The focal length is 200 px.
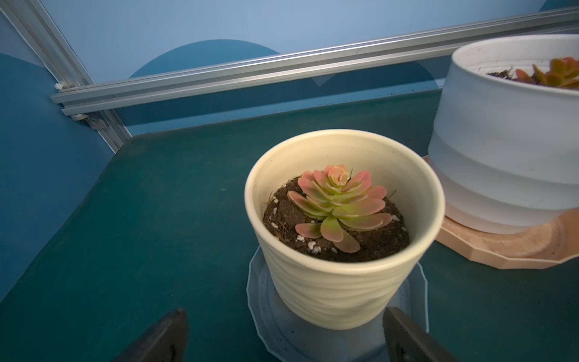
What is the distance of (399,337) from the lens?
0.075m

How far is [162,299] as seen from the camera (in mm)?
187

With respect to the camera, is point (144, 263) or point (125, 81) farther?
point (125, 81)

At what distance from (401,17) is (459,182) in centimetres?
31.9

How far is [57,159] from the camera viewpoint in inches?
12.67

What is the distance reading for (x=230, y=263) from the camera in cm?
20.0

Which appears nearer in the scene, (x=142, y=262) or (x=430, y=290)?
(x=430, y=290)

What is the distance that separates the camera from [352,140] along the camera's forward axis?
146 millimetres

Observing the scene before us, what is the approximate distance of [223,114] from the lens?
0.421m

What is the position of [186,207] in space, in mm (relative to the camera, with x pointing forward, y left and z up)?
(261, 128, -18)

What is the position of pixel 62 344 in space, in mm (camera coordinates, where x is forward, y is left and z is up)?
(176, 196, -124)

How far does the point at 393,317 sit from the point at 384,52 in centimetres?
37.9

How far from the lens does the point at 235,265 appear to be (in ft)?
0.652

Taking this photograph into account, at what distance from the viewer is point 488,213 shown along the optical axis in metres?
0.157

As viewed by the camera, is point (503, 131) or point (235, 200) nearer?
point (503, 131)

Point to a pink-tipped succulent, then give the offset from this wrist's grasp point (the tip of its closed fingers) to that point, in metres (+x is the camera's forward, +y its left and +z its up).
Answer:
[339, 205], offset (0.035, -0.034, 0.042)

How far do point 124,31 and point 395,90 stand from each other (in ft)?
1.588

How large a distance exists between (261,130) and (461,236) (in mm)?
303
